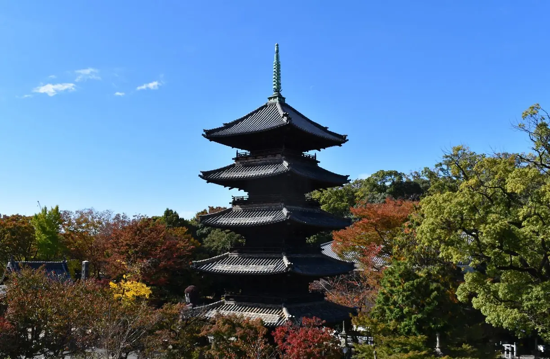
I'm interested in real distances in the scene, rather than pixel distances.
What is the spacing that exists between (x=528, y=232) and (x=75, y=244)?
42472mm

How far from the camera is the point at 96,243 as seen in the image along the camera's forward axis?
41031mm

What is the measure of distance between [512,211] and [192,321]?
14114 mm

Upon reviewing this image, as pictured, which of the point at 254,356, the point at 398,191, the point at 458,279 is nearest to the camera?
the point at 254,356

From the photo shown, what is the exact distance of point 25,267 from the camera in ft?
68.7

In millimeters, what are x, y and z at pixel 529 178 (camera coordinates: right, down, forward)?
(9677, -43, 15852)

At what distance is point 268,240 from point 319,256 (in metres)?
2.92

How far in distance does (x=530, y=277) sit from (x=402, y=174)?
51.9 m

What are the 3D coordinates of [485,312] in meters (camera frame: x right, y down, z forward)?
(8.51, 5.38, 16.83)

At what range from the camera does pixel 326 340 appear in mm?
15367

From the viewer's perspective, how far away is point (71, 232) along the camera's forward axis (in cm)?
4600

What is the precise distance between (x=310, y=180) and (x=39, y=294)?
43.6 ft

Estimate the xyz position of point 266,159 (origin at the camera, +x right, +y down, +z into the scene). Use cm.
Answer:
(-44, -102, 2080)

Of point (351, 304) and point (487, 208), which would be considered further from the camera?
point (351, 304)

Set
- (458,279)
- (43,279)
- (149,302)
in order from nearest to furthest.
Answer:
(43,279), (458,279), (149,302)

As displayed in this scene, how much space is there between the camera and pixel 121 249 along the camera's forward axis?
32.6 metres

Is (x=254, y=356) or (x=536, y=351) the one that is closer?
(x=254, y=356)

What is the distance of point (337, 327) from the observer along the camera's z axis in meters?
24.6

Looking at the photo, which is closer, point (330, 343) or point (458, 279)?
point (330, 343)

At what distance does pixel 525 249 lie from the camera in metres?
16.6

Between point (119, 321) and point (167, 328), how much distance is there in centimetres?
201

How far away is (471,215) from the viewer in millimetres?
17281

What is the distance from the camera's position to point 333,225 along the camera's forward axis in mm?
20766
